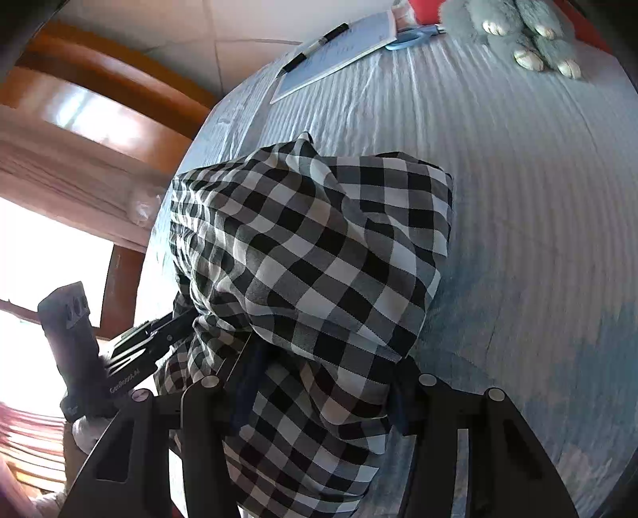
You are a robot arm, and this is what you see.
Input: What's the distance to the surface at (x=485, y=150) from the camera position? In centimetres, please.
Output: 10.8 cm.
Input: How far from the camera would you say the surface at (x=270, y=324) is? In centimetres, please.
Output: 9.2 cm.
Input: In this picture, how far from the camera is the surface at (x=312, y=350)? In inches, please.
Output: 3.4 in.
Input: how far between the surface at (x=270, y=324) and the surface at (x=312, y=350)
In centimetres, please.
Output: 1.9 cm.
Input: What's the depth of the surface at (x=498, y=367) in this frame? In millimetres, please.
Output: 84 mm.
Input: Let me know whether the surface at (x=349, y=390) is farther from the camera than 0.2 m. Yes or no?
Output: No.
